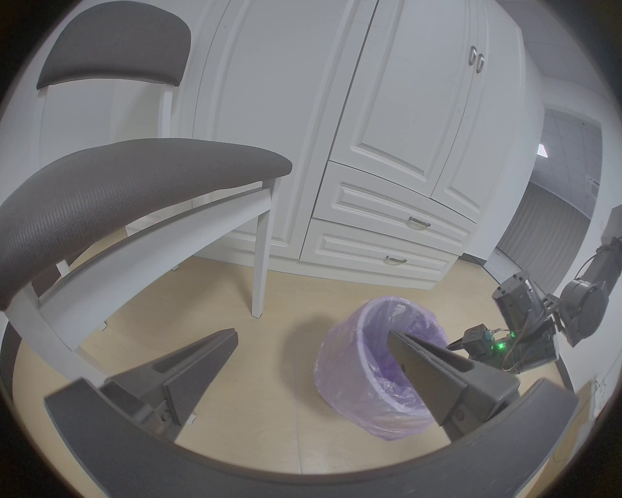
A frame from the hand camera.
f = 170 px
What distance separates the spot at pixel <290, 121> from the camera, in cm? about 37.5 centimeters
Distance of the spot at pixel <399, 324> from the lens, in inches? about 13.2 inches
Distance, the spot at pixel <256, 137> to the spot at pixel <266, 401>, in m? about 0.661 meters
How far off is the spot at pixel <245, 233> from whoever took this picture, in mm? about 559 millimeters
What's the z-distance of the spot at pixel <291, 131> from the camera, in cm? about 39.1 centimeters
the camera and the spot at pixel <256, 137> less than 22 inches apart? yes
